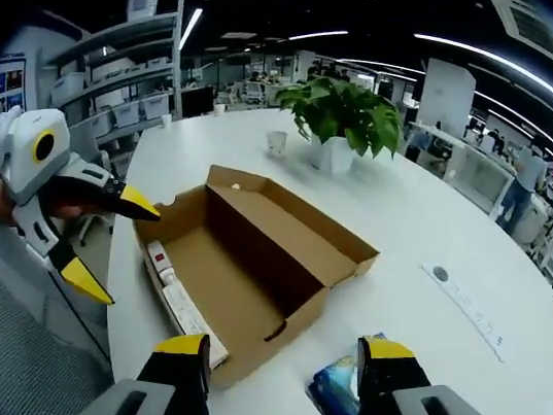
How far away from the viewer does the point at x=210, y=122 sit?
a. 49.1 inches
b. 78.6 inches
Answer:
a. 49.1 inches
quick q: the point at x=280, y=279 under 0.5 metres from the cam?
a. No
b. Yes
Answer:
b. Yes
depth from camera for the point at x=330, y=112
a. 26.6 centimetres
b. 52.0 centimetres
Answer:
b. 52.0 centimetres
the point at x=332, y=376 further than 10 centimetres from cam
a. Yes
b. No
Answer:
a. Yes
